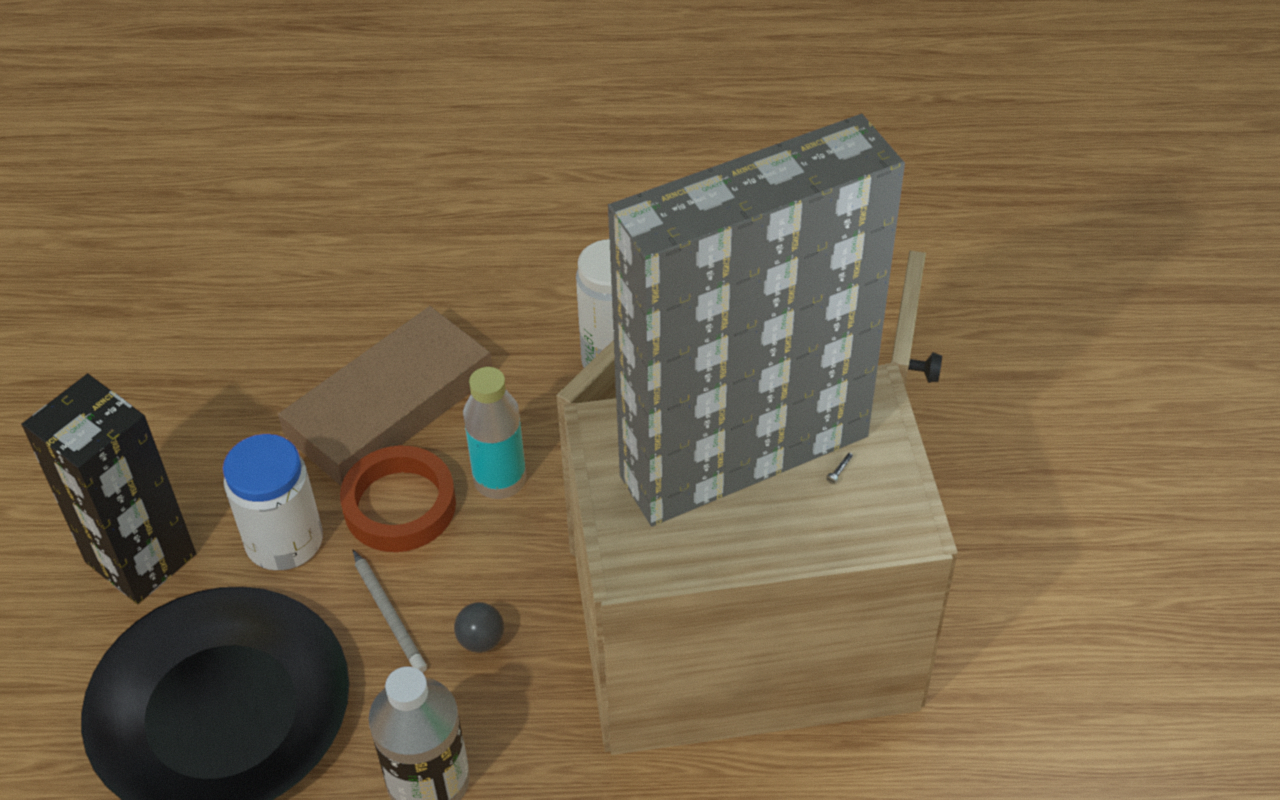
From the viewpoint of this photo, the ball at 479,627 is one hundred forty-seven centimetres away.
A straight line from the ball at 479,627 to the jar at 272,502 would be twenty centimetres long.
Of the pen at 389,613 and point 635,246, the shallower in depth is point 635,246.
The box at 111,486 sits one hundred forty-three centimetres from the camera.
